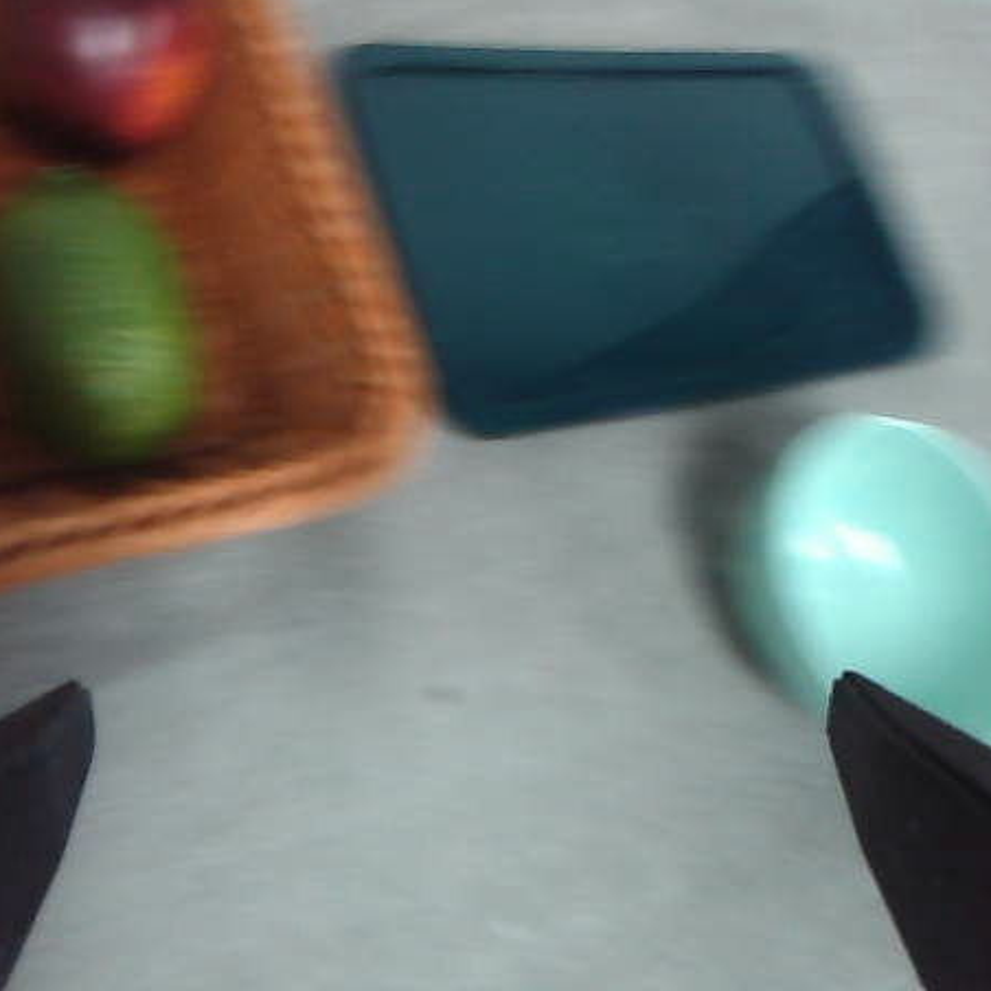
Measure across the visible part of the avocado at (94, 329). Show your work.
Physical size ~ 8.4 cm
Edges: (47, 172), (134, 462)
Size in pixels = sqrt((134 - 47)**2 + (462 - 172)**2) = 303 px
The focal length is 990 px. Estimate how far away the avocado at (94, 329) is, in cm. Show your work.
Distance from the camera = focal length * physical size / size in pixels = 990 * 8.4 / 303 = 27.4 cm
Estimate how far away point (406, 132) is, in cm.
38.5
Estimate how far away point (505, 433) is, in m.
0.36
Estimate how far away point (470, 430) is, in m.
0.36
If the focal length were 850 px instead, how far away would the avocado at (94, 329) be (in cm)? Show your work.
Distance from the camera = focal length * physical size / size in pixels = 850 * 8.4 / 303 = 23.6 cm
